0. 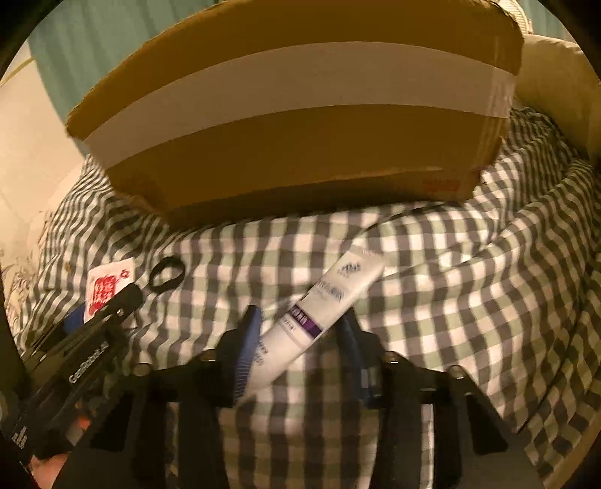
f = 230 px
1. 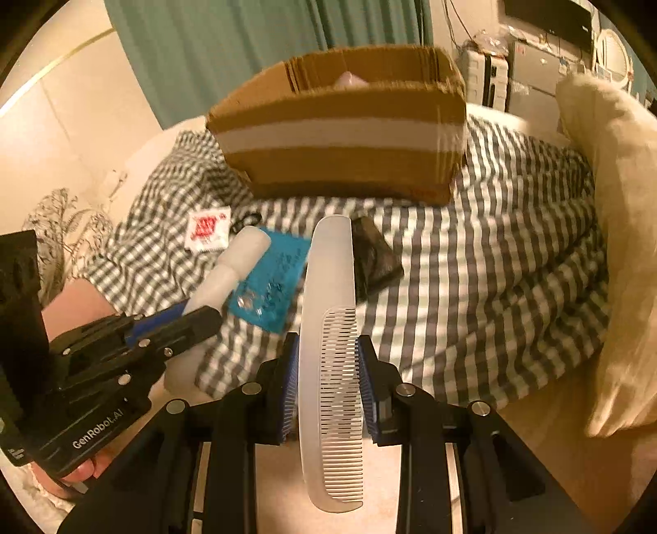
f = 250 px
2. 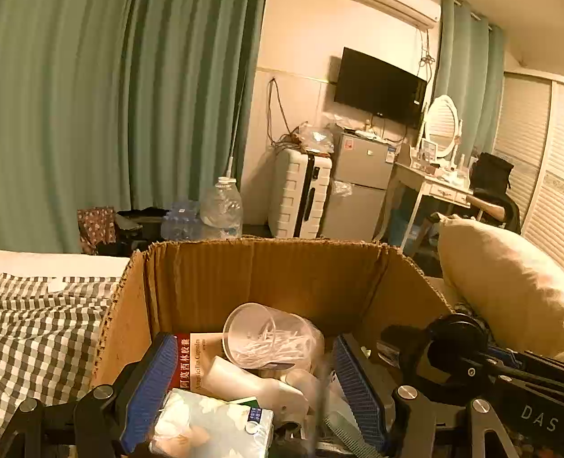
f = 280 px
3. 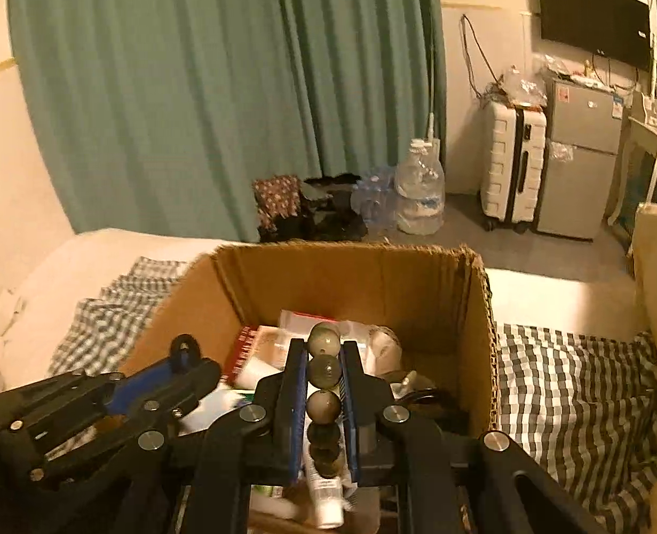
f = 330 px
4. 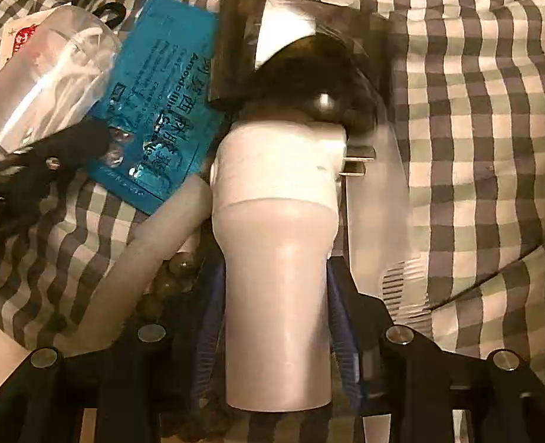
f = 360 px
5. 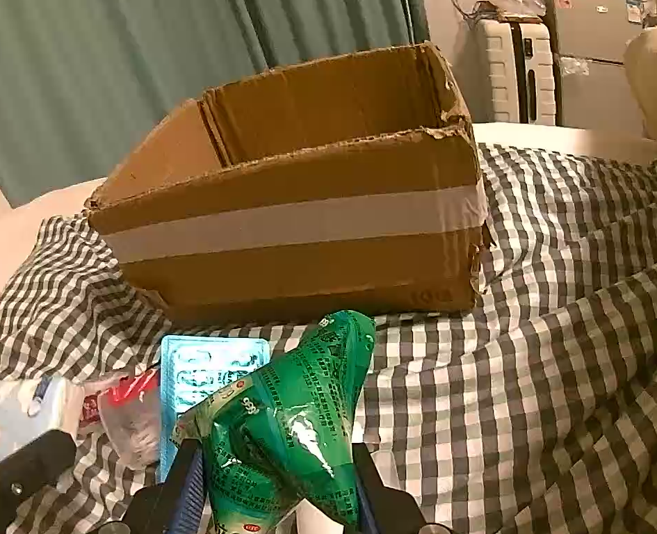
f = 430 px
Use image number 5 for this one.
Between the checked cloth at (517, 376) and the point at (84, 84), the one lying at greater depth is the point at (84, 84).
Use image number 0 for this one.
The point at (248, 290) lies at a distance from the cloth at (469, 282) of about 14.2 centimetres.
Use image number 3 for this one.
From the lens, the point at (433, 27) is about 134.6 centimetres away.
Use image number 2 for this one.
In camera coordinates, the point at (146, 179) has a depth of 179.8 centimetres.
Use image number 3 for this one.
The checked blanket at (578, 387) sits 27.8 centimetres from the camera.
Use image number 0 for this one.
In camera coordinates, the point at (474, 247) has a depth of 12.4 centimetres.
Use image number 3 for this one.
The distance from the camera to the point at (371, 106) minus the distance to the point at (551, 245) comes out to 24.1 centimetres.
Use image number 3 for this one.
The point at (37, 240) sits 64.4 centimetres from the camera.
